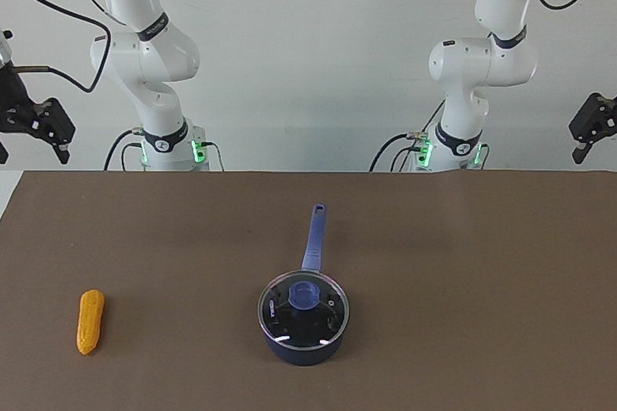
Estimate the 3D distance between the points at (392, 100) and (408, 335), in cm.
115.9
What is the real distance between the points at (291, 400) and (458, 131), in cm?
83.5
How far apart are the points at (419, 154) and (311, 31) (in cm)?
57.3
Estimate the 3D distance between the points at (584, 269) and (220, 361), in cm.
81.5
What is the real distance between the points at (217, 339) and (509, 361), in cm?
57.4
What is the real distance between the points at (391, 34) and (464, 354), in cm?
115.6
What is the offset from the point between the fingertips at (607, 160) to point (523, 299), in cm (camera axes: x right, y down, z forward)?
2.4, 22.8, 31.9
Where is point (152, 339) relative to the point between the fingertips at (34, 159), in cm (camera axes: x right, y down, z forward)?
10.2, 31.0, 23.6
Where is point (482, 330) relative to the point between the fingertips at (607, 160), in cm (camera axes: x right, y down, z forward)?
-7.8, 28.7, 27.9
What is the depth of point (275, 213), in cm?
116.4
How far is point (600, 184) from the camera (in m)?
1.23
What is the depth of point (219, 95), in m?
1.79
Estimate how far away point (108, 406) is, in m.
0.88
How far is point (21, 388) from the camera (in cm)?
89.6
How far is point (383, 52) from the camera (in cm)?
167.3
